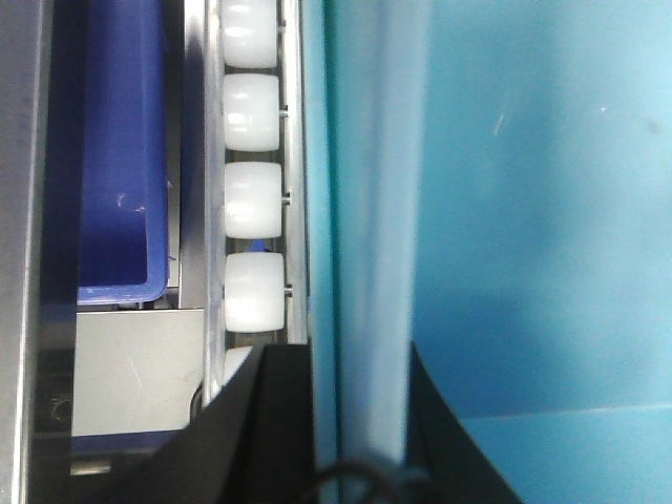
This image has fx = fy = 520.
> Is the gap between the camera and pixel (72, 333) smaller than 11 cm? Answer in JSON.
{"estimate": false}
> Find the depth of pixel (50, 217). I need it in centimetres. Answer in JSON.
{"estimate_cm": 20.5}
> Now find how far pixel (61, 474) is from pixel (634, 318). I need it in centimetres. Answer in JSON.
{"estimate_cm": 24.1}
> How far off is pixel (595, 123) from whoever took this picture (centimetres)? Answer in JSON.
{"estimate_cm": 20.7}
